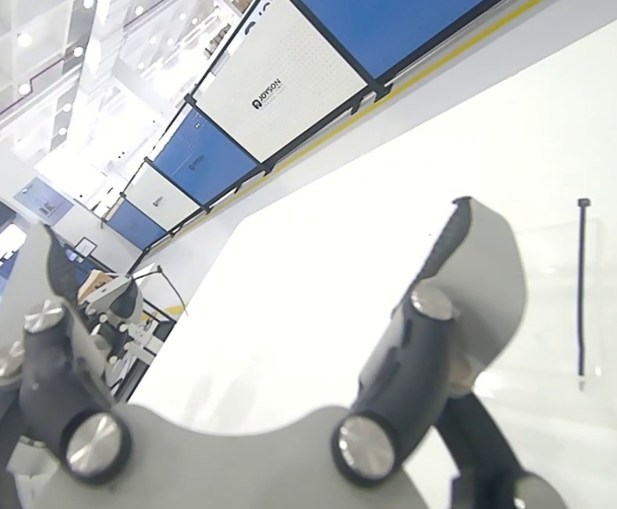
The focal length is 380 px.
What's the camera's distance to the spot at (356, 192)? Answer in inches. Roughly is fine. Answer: 20 in
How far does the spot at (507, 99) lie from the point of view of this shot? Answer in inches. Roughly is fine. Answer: 16 in
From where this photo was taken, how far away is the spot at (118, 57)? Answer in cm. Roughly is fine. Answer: 505 cm
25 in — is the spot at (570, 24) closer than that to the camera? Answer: No
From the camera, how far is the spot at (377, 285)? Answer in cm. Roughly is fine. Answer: 38 cm
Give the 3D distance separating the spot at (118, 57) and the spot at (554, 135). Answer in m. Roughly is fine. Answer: 6.61 m
